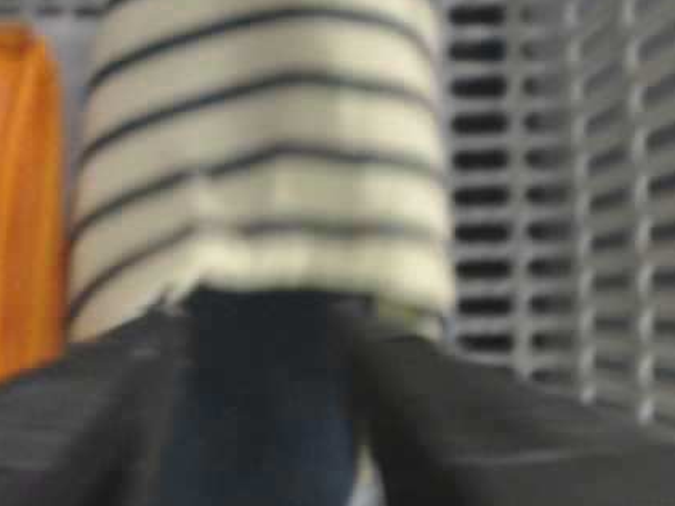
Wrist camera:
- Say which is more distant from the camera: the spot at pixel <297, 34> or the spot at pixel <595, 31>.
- The spot at pixel <595, 31>.
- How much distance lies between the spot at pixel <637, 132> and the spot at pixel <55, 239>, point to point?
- Approx. 7.0 inches.
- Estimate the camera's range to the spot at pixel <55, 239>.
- Approx. 11.3 inches.
